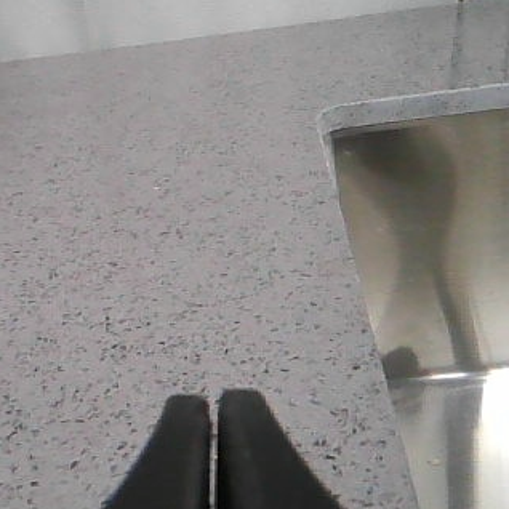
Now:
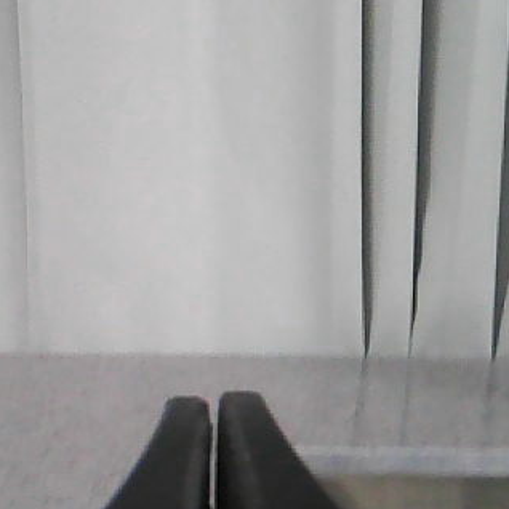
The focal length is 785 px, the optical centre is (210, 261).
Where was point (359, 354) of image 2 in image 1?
[453, 1]
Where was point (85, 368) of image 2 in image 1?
[154, 56]
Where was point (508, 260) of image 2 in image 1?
out of view
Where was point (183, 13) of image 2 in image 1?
out of view
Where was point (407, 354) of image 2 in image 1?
out of view
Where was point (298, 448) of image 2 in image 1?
[391, 98]
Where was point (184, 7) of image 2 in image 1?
out of view
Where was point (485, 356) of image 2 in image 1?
out of view
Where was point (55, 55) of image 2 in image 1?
out of view
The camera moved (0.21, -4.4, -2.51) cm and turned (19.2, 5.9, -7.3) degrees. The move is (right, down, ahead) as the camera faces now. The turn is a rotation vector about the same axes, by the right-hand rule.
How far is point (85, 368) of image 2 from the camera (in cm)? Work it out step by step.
In image 1: (154, 56)
Lens distortion: small
Corrected for the turn = (154, 56) rotated by (-19.2, -5.9, 7.3) degrees = (84, 312)
Disparity in y = 312 - 368 = -56 px
Pixels from centre = 312 - 261 = 51 px
Depth = (focal length * move down - pixels from centre * move ahead) / disparity = (785 * (-4.4) - 51 * (-2.51)) / (-56) = (-3454 - (-128.01)) / (-56) = -3325.99 / (-56) = 59.4 cm
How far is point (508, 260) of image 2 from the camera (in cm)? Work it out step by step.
In image 1: out of view, so can't triangulate
Depth ≈ 64.6 cm
